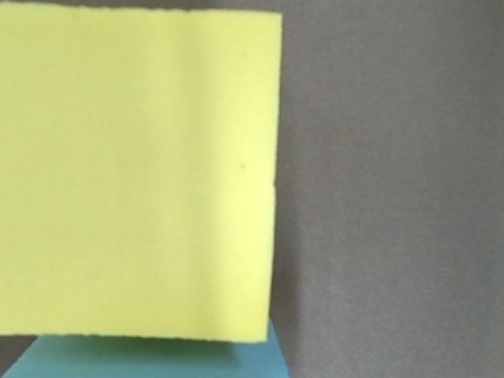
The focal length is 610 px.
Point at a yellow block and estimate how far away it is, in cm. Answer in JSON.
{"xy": [112, 130], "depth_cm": 11.2}
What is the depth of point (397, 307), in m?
0.179
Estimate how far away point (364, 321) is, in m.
0.179
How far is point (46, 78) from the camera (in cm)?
11.1
